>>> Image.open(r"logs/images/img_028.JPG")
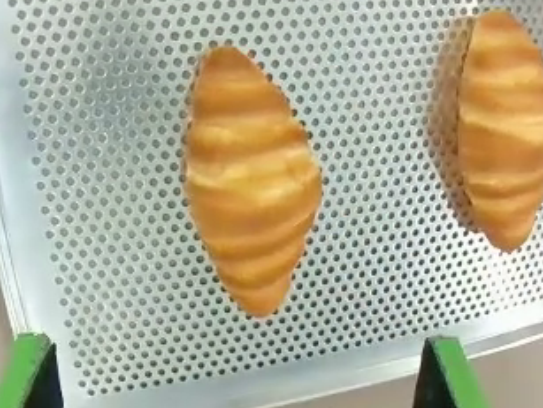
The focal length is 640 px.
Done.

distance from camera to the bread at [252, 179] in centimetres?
30.6 centimeters.
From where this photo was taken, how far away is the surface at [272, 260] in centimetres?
32.9 centimeters.
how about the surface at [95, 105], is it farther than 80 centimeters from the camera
No.
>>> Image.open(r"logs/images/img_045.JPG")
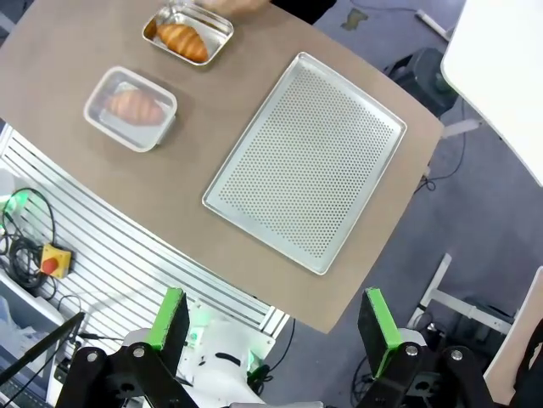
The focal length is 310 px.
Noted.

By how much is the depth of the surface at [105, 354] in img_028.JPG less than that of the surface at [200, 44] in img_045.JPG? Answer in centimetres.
22.1 centimeters.
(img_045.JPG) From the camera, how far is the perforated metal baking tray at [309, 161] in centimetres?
65.0 centimeters.
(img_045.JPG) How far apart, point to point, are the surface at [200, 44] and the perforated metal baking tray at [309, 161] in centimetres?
35.2 centimeters.
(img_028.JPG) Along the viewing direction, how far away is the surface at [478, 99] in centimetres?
34.2 centimeters.
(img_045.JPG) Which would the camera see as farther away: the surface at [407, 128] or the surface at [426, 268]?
The surface at [426, 268].
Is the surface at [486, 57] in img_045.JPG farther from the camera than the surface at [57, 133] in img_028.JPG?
Yes.
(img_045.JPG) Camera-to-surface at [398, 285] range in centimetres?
165.7 centimeters.
